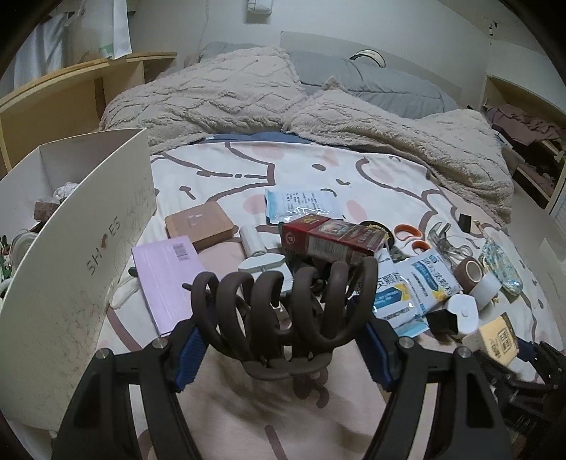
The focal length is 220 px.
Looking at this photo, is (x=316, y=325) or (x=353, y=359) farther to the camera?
(x=353, y=359)

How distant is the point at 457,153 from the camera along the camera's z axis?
366mm

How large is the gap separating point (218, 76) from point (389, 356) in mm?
711

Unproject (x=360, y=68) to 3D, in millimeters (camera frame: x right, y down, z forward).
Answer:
(318, -693, 615)

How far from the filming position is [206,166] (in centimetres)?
35.7

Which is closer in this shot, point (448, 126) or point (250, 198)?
point (250, 198)

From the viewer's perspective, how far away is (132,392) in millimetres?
109

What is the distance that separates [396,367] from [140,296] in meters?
0.205

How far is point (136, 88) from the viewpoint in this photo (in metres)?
0.410

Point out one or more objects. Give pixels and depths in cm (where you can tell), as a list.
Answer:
- lilac booklet (166, 276): 17.3 cm
- white shoe box (81, 226)
- red carton (329, 237): 17.9 cm
- beige blanket (283, 106): 54.0 cm

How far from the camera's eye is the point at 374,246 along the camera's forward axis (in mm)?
167

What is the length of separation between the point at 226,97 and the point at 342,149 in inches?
13.43

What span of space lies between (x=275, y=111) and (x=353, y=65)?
18.49 inches

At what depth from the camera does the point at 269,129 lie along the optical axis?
54.2cm

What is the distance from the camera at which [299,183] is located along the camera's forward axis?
0.335 meters

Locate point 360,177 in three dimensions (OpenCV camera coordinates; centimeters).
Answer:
(14.4, -11.8, 36.1)

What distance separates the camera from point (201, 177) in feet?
1.093

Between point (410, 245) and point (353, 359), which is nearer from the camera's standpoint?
point (353, 359)
